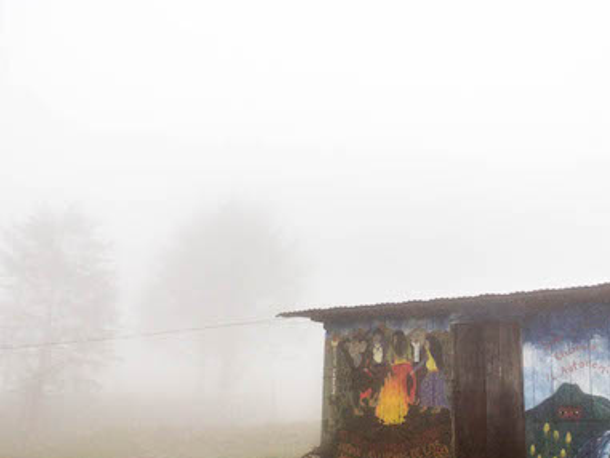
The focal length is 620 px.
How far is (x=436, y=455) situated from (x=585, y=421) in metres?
2.75

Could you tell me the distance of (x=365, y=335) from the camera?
40.6 ft

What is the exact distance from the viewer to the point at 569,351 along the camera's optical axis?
10.4 m

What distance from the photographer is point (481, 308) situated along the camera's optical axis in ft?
36.9

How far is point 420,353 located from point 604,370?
3.34 m

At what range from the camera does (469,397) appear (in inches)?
437

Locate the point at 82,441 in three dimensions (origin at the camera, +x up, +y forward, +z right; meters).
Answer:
(-8.70, 25.88, -8.95)

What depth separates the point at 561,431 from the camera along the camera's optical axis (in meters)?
10.1

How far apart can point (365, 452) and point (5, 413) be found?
73.5ft

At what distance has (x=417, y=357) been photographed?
11.8 metres

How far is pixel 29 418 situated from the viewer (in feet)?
87.6

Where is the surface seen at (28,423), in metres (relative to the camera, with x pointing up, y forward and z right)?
(-8.19, 26.77, -11.42)

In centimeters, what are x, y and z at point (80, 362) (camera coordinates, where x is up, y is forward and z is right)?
(-587, 2773, -959)

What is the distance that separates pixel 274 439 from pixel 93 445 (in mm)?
7070

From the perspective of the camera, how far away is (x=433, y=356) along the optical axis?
38.1 ft

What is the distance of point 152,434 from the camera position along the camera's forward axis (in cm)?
2754

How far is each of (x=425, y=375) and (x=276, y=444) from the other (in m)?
14.9

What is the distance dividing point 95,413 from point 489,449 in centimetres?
2510
